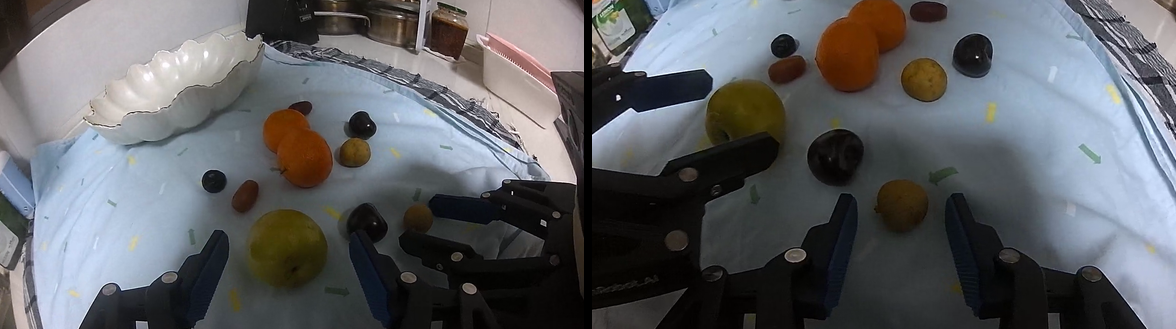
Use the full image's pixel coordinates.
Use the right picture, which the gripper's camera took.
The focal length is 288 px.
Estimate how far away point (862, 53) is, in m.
0.16
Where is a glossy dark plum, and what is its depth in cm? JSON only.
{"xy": [971, 55], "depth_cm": 17.5}
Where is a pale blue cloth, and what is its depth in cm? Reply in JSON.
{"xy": [1035, 175], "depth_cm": 13.1}
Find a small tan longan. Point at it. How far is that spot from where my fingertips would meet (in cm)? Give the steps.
Where the fingertips would meet: pixel (901, 202), depth ≈ 12.9 cm
Small tan longan: pixel (901, 204), depth ≈ 11.8 cm
Ahead = object depth − fingertip depth = 11.8 − 12.9 = -1.1 cm
Right of the fingertips ≈ 0.0 cm
Down from the fingertips ≈ -0.2 cm
Distance = √(ahead² + right² + down²) = √((-1.1)² + 0.0² + (-0.2)²) = 1.1 cm
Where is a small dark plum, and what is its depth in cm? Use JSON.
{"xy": [784, 45], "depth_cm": 21.6}
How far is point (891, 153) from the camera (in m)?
0.15
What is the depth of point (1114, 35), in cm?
21.7
